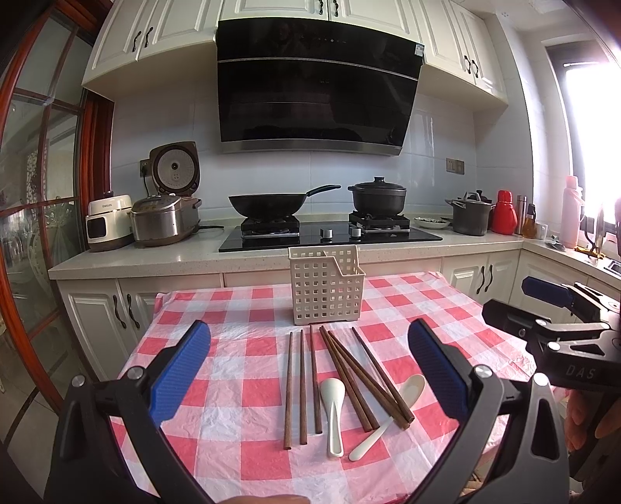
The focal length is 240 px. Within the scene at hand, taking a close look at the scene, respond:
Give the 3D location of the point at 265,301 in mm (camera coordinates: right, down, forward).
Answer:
(-111, 116, 591)

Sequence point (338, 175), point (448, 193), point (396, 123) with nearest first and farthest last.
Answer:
point (396, 123)
point (338, 175)
point (448, 193)

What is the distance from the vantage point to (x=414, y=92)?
0.87 metres

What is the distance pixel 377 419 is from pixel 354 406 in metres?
0.04

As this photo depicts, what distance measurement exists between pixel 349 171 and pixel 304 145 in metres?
0.30

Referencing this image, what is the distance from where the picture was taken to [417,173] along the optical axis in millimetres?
1280

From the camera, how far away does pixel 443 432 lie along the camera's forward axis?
20.5cm

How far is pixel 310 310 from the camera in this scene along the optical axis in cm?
47.1

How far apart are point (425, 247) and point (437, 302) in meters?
0.24

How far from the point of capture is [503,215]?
0.95 meters

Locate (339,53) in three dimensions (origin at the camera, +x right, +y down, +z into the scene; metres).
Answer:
(0.121, -0.835, 0.723)

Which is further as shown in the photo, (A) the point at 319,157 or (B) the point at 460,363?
(A) the point at 319,157

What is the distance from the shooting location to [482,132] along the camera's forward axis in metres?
1.19

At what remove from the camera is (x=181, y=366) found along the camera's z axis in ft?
0.27

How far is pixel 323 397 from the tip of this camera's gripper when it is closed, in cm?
22.0

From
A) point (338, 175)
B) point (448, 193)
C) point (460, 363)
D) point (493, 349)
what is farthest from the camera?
point (448, 193)

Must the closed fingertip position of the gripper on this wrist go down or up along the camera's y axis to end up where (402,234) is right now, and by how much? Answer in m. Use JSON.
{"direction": "up", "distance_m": 0.117}

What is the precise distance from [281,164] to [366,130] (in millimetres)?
455

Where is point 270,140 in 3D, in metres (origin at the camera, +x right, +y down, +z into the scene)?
(-0.180, -0.526, 1.001)

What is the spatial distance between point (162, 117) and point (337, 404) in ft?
4.63

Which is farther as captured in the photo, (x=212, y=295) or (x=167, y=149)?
(x=167, y=149)

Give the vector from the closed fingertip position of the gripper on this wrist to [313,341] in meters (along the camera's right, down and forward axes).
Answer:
(0.008, 0.125, 0.295)

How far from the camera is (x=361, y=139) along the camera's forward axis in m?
1.06

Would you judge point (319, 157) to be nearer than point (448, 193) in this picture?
Yes

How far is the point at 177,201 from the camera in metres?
0.79

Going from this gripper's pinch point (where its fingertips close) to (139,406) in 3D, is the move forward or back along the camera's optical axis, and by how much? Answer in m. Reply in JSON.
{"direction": "back", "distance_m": 0.080}

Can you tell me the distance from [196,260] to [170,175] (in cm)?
63.5
